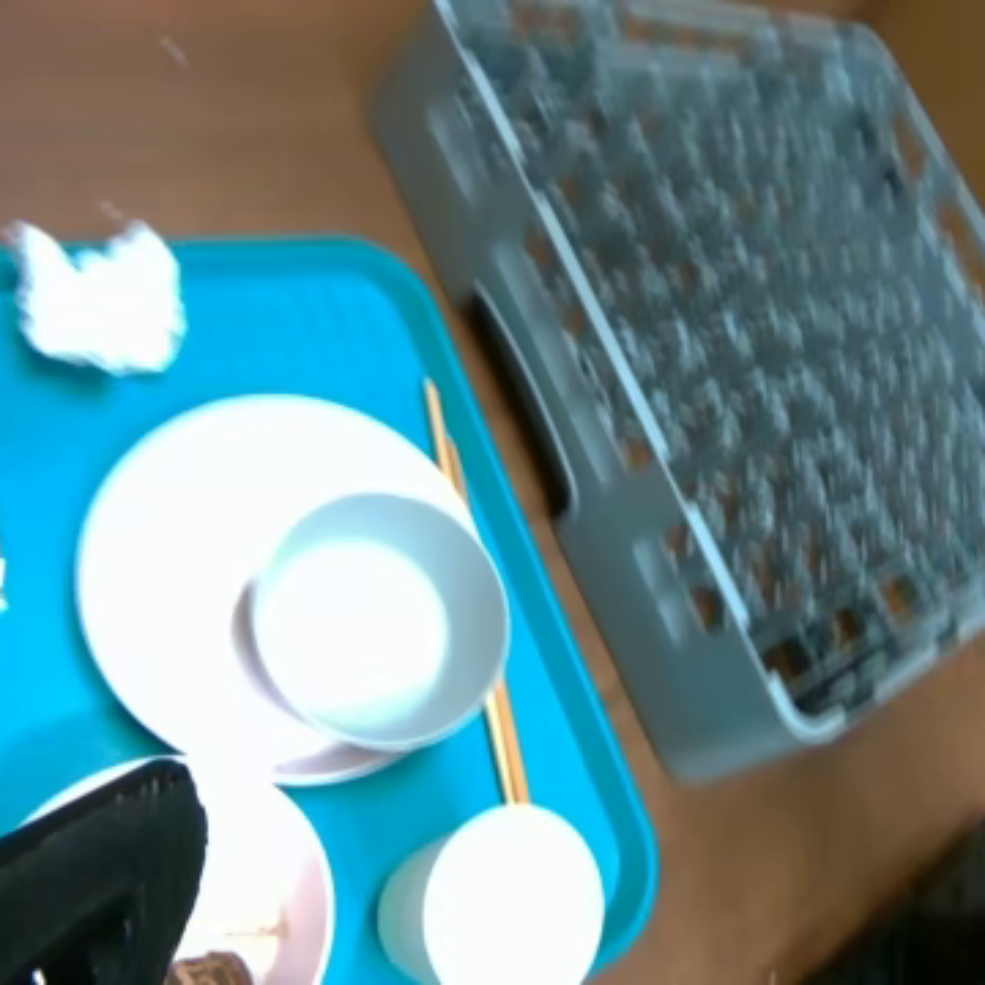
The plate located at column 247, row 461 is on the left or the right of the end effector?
left

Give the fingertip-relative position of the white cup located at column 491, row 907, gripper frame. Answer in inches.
left by 2.1 inches, down by 8.9 inches and forward by 6.7 inches

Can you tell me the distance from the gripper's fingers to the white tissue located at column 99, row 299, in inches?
15.9 inches

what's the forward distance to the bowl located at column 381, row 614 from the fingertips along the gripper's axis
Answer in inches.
12.0 inches

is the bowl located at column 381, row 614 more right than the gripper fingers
no

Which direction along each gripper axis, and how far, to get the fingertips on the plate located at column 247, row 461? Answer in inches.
left by 7.3 inches, down by 4.0 inches and forward by 12.7 inches

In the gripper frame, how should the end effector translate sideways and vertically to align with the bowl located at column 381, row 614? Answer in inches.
left by 4.9 inches and down by 7.0 inches

